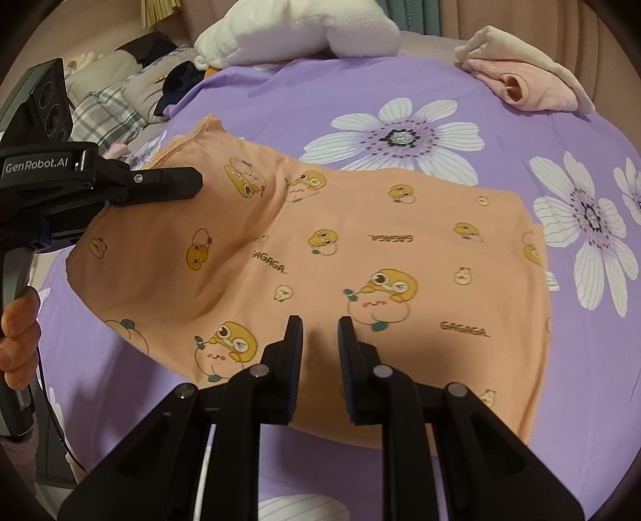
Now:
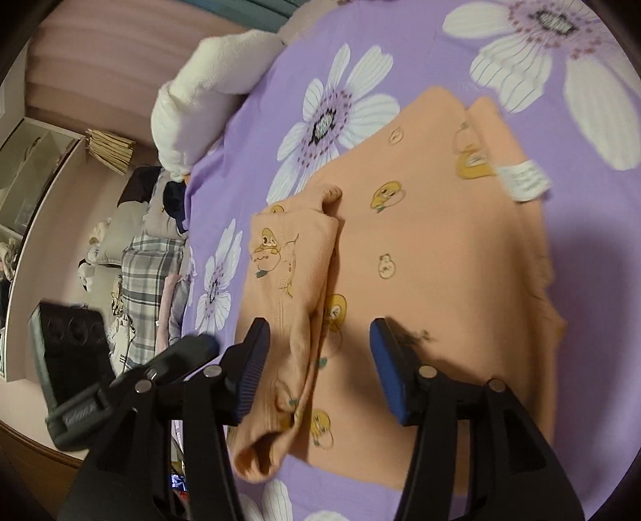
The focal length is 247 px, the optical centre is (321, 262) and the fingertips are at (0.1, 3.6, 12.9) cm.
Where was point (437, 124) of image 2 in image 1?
[514, 217]
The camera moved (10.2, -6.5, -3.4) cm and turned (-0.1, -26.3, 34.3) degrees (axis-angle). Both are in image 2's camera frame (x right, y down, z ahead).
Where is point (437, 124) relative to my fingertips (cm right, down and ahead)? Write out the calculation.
Same point in image 1: (514, 217)
Lens distortion: too large to triangulate
Depth by eye ≈ 11.6 cm
Right of the camera ≈ 6.8 cm
Down from the camera ≈ -8.1 cm
From the fingertips = (right, down, depth) − fingertips = (6.8, -8.1, 11.6) − (0.1, 3.6, 12.9) = (6.7, -11.7, -1.3) cm
Would the fingertips close on that exact spot? no
